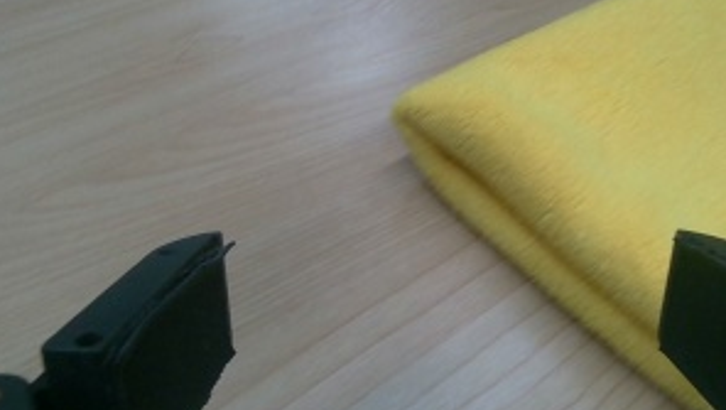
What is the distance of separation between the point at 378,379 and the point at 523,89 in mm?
101

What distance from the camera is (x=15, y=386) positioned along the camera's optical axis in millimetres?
63

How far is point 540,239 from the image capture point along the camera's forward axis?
156mm

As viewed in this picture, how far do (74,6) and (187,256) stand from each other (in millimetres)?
246

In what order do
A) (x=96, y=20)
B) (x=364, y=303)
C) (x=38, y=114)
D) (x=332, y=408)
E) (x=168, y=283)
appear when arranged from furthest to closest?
(x=96, y=20) → (x=38, y=114) → (x=364, y=303) → (x=332, y=408) → (x=168, y=283)

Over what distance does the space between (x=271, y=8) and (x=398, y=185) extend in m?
0.133

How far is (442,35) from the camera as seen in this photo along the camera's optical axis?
9.92 inches

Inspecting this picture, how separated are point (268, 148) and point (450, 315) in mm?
95

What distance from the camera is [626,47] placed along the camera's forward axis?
18.8 cm

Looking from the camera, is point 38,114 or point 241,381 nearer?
point 241,381

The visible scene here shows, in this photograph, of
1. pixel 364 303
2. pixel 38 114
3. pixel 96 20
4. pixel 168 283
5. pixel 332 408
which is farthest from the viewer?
pixel 96 20

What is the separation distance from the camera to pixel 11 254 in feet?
0.580

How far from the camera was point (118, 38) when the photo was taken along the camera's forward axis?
255 mm

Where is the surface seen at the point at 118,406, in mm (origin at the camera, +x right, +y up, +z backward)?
(-29, -24, -64)

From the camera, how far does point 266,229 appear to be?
180mm

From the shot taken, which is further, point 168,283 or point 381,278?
point 381,278

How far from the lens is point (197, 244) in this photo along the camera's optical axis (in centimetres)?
9.1

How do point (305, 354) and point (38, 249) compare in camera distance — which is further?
point (38, 249)

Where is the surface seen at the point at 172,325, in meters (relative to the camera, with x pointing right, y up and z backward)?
(-0.027, -0.017, -0.076)

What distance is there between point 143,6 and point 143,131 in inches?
3.72

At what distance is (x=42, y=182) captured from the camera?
19.7cm

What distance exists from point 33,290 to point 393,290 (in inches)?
4.38

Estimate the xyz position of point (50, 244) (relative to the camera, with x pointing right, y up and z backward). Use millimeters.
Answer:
(-103, -13, -179)
